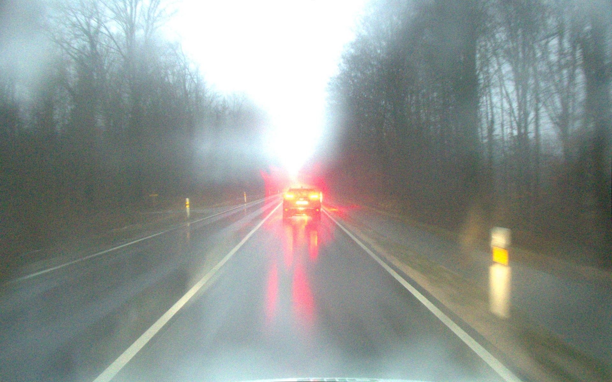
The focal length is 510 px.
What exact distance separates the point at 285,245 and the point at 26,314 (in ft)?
58.2

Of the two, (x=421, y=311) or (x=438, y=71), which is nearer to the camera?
(x=421, y=311)

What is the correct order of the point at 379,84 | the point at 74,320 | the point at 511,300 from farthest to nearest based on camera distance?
the point at 379,84 → the point at 511,300 → the point at 74,320

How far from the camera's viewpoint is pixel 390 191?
46.3m

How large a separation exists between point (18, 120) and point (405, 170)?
2505 cm

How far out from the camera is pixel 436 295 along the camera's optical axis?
7629 mm

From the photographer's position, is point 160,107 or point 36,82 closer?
point 36,82

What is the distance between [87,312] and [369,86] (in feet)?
56.9

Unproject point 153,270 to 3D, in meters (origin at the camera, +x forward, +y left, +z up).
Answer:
(9.50, 2.90, -1.45)

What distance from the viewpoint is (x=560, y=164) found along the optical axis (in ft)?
57.3

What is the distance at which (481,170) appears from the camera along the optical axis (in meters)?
26.6

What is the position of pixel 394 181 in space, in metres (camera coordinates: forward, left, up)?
(45.71, -7.45, 0.57)

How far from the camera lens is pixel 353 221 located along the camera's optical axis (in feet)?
79.1

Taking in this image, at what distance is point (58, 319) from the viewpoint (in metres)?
5.80

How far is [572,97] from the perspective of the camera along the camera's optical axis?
24538 mm

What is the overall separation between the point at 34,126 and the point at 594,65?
25.1 meters

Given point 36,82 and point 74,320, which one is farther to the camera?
point 36,82

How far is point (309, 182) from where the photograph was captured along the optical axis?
879 inches

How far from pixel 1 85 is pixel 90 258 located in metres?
14.2

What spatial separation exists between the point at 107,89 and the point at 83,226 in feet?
31.1

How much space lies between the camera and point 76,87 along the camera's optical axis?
29.8 meters

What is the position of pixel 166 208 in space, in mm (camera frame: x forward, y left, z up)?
(45800, 12861, -1758)

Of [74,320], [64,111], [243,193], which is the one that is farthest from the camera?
[243,193]
